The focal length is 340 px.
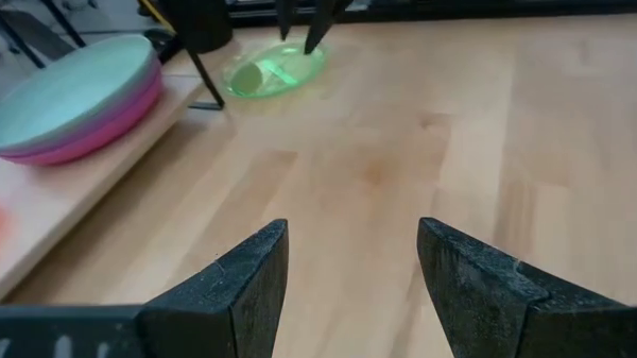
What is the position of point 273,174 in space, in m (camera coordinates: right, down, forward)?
(-0.045, -0.004, 0.342)

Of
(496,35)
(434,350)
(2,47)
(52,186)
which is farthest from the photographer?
(2,47)

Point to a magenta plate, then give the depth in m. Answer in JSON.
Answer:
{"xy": [98, 126], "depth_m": 0.335}

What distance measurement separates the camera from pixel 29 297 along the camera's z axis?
1.000ft

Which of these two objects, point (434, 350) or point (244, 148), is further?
point (244, 148)

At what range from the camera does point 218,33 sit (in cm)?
56.5

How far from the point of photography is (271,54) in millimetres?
518

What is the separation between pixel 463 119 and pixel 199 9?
42.7 cm

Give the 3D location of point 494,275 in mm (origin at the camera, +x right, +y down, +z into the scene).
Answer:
(35, 19, 67)

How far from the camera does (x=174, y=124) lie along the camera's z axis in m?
0.447

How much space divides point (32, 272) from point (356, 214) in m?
0.310

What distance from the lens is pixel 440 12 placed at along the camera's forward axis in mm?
472

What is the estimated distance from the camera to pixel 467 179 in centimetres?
28.4

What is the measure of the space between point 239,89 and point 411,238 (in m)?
0.321

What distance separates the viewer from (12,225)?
30.6cm

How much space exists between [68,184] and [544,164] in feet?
1.405

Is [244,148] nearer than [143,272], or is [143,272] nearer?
[143,272]

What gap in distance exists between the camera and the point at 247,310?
68mm
